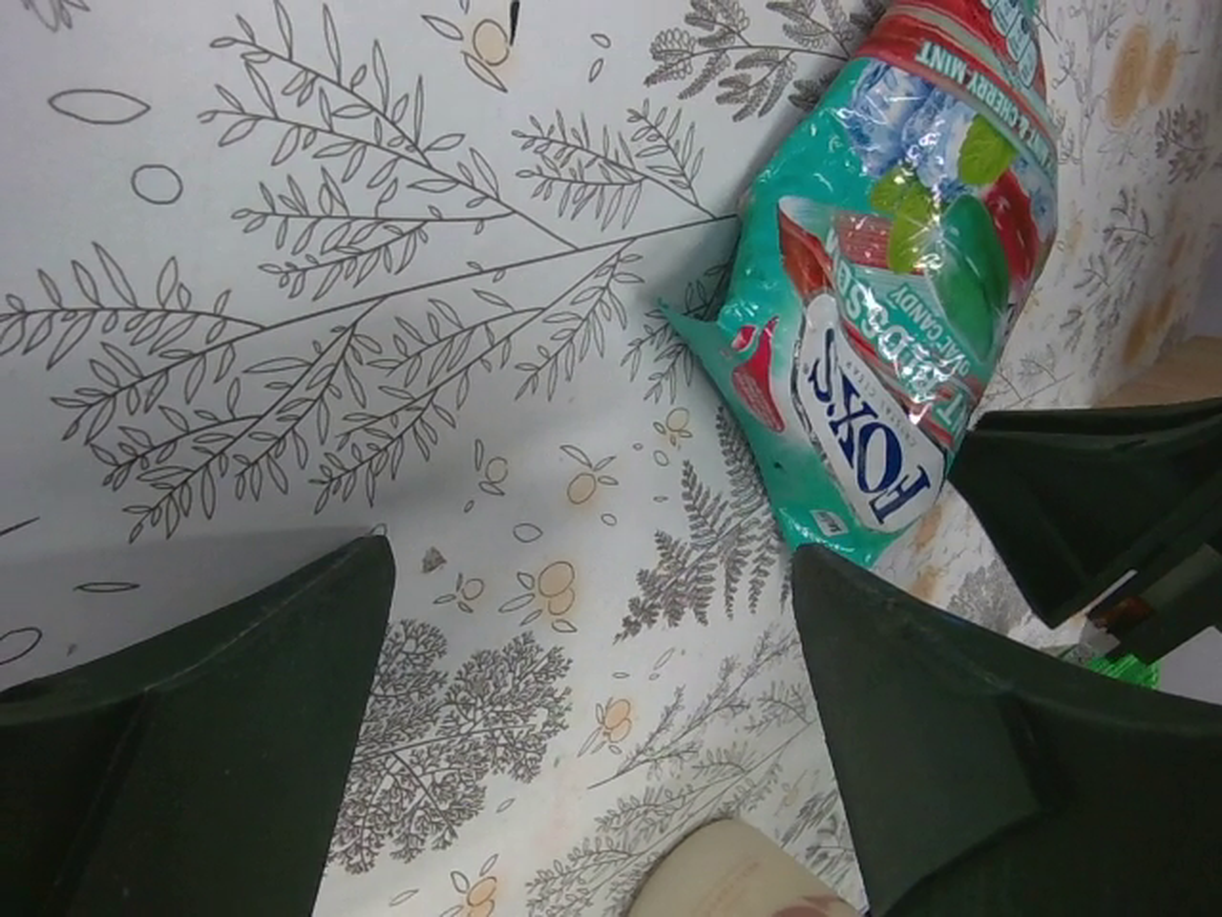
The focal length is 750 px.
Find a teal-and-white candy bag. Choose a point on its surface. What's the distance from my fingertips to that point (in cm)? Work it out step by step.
Where the fingertips would meet: at (589, 556), depth ≈ 14.9 cm
Teal-and-white candy bag: at (888, 287), depth ≈ 20.0 cm
Forward = object depth − fingertip depth = 20.0 − 14.9 = 5.1 cm
Right of the fingertips ≈ 8.0 cm
Down from the fingertips ≈ -6.6 cm
Total distance = √(forward² + right² + down²) = √(5.1² + 8.0² + (-6.6)²) = 11.6 cm
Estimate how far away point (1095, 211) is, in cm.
33.9
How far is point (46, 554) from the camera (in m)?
0.11
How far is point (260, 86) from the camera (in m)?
0.11
